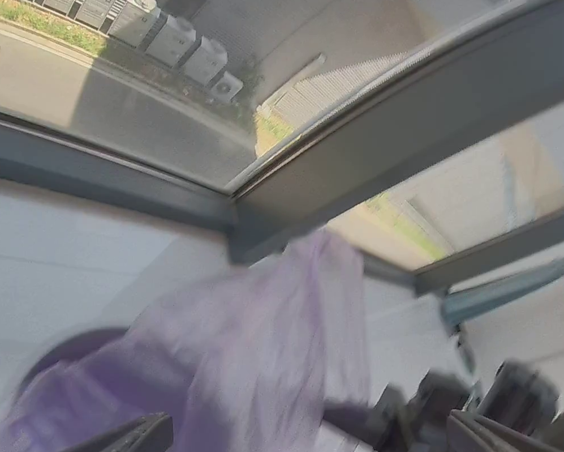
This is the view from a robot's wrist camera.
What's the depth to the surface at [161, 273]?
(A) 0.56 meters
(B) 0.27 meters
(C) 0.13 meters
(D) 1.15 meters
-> A
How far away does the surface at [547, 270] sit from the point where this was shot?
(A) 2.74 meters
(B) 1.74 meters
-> B
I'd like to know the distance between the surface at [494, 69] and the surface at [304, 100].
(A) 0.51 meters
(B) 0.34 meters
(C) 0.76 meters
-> B
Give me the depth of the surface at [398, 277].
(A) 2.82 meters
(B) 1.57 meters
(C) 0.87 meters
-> B
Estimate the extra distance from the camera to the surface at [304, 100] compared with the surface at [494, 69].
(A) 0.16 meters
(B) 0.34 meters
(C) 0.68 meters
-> A
